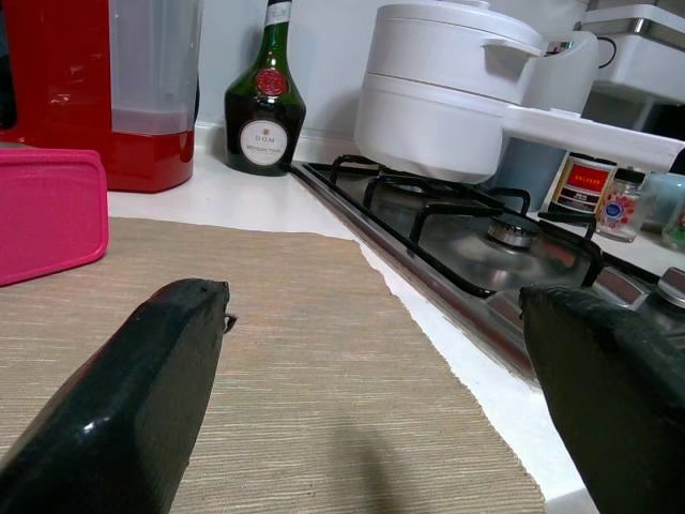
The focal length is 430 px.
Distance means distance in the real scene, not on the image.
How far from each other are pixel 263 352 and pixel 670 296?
312 millimetres

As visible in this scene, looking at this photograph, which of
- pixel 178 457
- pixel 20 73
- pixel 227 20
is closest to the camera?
pixel 178 457

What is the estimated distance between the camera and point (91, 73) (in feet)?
1.131

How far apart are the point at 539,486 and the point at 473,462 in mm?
29

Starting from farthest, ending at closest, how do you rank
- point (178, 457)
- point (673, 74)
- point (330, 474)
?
point (673, 74) > point (330, 474) > point (178, 457)

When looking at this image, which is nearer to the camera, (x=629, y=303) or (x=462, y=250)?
(x=629, y=303)

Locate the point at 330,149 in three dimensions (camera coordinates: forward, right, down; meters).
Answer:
(0.685, -0.017, -0.161)

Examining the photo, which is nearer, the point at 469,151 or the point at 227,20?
the point at 469,151

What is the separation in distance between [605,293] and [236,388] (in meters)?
0.250

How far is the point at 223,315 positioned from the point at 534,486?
13.7 cm

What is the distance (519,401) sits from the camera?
21.4cm

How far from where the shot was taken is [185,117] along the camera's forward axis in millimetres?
421

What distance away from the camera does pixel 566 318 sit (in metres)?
0.082

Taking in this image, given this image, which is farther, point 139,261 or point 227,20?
point 227,20

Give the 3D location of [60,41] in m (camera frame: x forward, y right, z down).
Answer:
(0.328, -0.214, -0.160)

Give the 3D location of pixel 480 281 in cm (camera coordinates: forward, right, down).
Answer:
(32.1, 10.4, 2.2)

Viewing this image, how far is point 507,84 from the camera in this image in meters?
0.461

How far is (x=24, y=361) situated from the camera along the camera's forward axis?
0.560 feet

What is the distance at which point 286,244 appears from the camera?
33.9 centimetres

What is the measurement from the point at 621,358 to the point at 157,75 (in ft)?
1.313

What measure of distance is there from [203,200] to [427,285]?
9.24 inches

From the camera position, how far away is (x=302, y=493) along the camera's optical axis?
139 millimetres

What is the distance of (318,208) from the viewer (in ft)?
1.522
